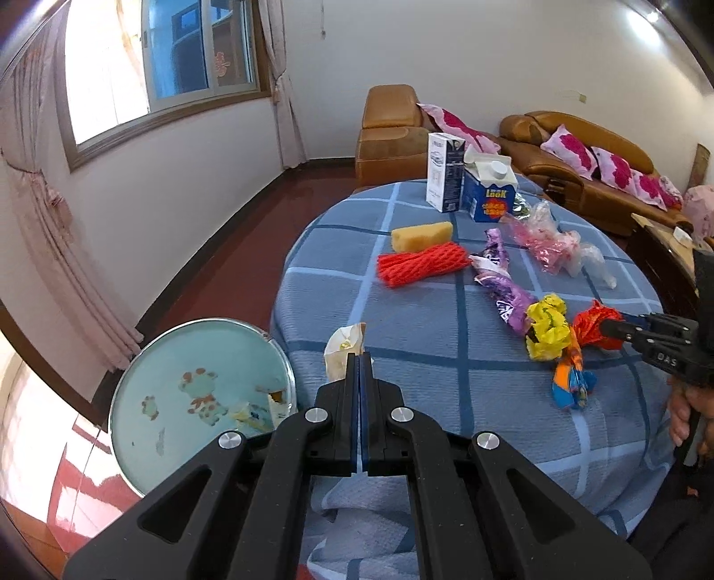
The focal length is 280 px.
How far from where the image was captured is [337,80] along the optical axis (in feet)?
6.335

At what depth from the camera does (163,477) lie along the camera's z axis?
19.7cm

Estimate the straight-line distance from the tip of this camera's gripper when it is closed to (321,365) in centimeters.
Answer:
10.1

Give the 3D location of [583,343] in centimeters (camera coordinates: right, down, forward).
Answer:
(23.6, 5.3, 21.1)

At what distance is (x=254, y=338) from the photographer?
0.277m

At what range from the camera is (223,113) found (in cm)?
135.8

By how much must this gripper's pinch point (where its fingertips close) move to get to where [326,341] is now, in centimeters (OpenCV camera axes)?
(-2.7, 0.8, 11.3)

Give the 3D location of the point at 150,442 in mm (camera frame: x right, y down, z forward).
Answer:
(-250, 181, 224)

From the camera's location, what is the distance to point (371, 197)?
476 millimetres

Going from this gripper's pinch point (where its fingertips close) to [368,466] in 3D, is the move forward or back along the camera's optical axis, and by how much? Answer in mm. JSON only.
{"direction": "back", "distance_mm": 66}

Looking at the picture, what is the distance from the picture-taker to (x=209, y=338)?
0.296 metres

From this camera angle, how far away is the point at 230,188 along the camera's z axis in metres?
1.631

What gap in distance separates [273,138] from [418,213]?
2.201m

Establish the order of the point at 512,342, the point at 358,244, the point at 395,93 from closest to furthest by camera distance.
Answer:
the point at 512,342 → the point at 358,244 → the point at 395,93

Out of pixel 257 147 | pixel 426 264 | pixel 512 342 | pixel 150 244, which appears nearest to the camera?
pixel 512 342

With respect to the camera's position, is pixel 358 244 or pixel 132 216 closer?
pixel 358 244

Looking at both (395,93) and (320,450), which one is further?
(395,93)

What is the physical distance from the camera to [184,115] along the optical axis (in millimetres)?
1035

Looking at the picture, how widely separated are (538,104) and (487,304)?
2757mm

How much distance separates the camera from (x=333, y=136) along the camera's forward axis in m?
2.296

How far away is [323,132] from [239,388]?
253.2cm

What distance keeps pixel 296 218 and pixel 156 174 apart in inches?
40.57

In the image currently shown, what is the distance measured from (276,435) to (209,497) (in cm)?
2.7

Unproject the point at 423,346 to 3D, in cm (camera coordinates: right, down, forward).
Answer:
(6.0, 4.8, 24.0)

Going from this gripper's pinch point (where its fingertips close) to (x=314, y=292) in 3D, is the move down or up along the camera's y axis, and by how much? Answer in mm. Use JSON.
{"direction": "up", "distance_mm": 36}

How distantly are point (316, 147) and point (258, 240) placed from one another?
129.8 centimetres

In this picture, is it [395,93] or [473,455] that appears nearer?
[473,455]
